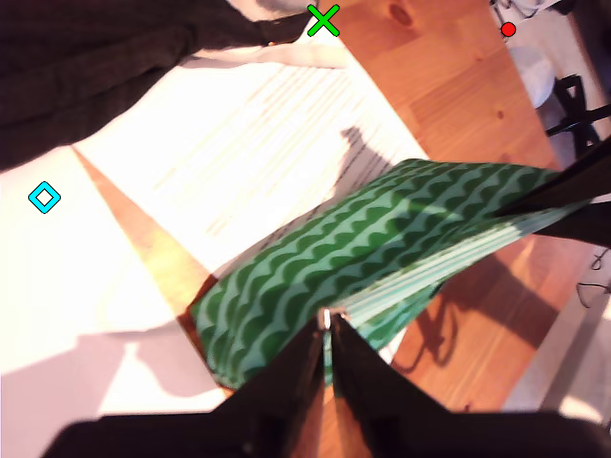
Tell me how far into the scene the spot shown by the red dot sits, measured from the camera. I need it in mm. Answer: Depth: 1233 millimeters.
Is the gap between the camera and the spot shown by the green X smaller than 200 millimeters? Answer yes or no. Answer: No.
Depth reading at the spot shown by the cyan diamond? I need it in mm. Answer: Depth: 214 millimeters.
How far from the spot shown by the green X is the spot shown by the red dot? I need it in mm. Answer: roughly 1130 millimeters
